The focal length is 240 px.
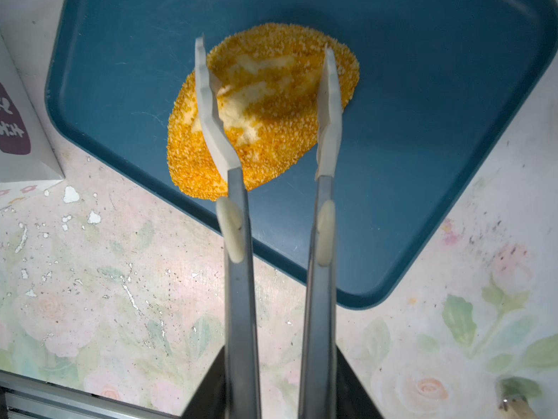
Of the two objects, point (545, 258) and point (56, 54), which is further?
point (56, 54)

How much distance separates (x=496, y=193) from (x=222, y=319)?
286mm

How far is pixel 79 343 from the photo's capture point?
0.976ft

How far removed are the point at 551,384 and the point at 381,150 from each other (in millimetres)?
269

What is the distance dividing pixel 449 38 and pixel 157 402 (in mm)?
468

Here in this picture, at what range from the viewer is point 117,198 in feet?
0.850

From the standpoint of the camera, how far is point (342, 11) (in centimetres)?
20.0

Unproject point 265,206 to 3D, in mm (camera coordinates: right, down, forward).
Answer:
(-13, -2, 234)

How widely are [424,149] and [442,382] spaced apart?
0.721 ft

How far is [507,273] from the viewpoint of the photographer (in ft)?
0.713

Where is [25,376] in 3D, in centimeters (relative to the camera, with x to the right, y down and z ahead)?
(-35.5, 21.7, 32.0)

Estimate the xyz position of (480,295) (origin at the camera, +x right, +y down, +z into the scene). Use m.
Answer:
(0.188, 0.075, 0.223)

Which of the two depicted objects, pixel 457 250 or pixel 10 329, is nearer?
pixel 457 250

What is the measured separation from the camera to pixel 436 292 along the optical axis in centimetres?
22.8

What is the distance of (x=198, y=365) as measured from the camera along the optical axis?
0.907ft

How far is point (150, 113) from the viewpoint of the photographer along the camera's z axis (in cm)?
23.3

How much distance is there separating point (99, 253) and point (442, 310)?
0.371 metres

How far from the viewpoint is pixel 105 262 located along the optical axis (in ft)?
0.898

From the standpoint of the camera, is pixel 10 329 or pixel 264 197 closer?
pixel 264 197

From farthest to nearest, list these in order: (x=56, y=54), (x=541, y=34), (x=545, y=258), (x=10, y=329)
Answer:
(x=10, y=329)
(x=56, y=54)
(x=545, y=258)
(x=541, y=34)

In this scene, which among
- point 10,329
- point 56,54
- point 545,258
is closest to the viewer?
point 545,258

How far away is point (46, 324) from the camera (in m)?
0.300

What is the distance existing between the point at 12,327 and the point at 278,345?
36.0 centimetres
